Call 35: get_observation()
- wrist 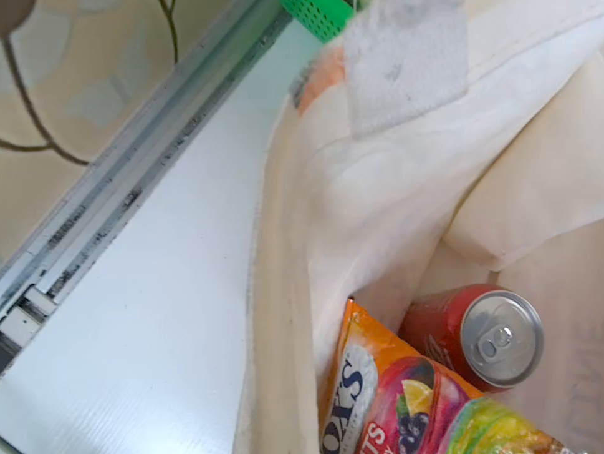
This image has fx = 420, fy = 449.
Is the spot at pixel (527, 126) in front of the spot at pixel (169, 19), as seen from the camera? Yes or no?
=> yes
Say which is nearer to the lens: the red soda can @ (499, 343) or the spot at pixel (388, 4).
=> the spot at pixel (388, 4)
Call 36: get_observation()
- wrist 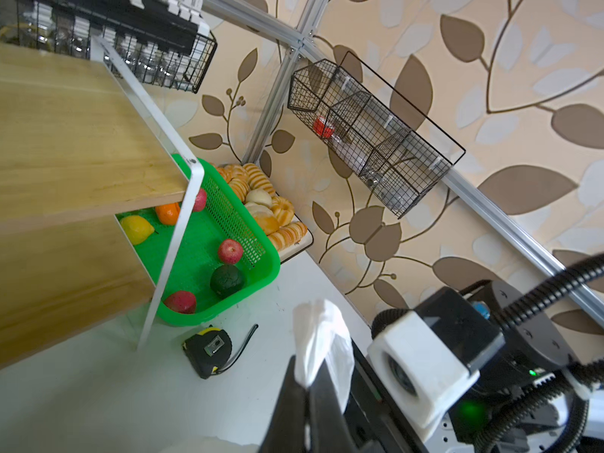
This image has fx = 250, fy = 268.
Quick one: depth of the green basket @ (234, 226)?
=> 62.8 cm
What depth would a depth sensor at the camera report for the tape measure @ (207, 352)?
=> 43.9 cm
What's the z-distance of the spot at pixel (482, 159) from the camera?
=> 51.9 cm
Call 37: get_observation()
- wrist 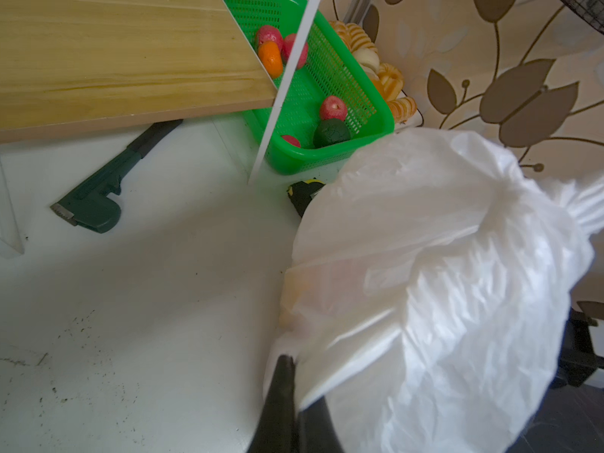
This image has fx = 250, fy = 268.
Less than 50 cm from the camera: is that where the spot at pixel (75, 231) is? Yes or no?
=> yes
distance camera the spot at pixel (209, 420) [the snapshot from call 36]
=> 40.8 cm
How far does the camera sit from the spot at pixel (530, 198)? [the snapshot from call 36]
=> 48.8 cm
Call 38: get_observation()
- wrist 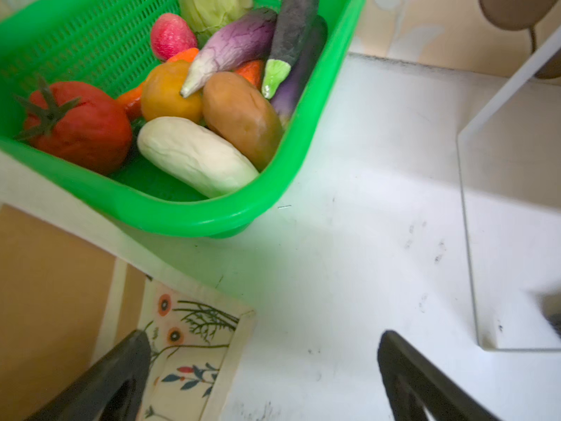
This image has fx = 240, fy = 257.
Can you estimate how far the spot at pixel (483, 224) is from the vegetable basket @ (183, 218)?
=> 25.8 cm
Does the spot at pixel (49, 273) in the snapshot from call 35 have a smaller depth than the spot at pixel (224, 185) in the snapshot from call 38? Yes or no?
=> no
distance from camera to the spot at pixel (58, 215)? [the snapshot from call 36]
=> 16.7 cm
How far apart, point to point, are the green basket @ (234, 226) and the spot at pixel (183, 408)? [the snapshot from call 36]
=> 35.0 cm
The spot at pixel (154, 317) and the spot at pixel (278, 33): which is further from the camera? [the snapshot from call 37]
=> the spot at pixel (278, 33)
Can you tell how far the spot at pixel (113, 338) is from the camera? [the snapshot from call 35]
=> 33.5 cm
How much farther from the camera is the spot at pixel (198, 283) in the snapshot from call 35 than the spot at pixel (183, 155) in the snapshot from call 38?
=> 17.0 cm
